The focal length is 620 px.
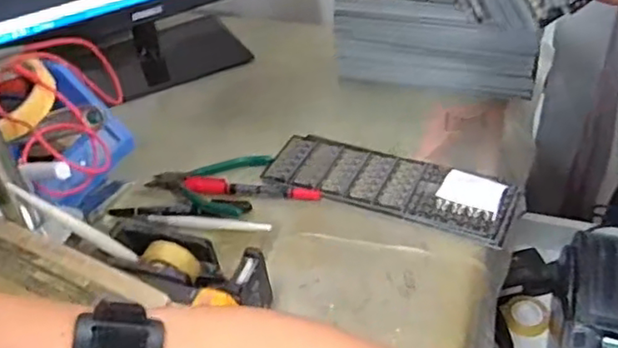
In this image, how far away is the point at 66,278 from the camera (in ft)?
1.355

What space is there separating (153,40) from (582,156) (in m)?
0.807

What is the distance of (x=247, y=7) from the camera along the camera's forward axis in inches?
39.46

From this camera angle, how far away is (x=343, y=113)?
28.51 inches

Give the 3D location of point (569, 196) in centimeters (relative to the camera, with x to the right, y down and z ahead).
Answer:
(50.8, 4.5, 121.9)

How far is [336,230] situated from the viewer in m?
0.569

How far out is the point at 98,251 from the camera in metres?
0.471

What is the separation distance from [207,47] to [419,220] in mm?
447

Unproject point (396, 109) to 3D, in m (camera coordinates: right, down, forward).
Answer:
(0.100, -0.074, 0.717)

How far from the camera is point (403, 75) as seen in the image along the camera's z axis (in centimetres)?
72.1

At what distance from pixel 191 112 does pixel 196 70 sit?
160mm

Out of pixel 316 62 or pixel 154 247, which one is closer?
pixel 154 247

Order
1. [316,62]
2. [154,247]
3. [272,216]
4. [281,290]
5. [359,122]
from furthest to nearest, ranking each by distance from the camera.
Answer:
[316,62]
[359,122]
[272,216]
[281,290]
[154,247]

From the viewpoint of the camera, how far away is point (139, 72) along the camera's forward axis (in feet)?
2.827

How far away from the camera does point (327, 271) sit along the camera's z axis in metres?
0.537

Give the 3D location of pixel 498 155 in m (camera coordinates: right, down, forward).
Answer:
(0.190, -0.019, 0.626)

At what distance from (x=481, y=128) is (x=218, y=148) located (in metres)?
0.291

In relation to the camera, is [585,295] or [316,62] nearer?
[585,295]

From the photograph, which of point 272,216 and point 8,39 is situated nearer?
point 272,216

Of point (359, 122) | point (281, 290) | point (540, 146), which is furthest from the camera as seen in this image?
point (540, 146)

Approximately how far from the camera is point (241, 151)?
0.711 meters

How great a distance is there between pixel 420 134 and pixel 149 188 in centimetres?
29.2

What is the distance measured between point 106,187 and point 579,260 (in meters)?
0.500
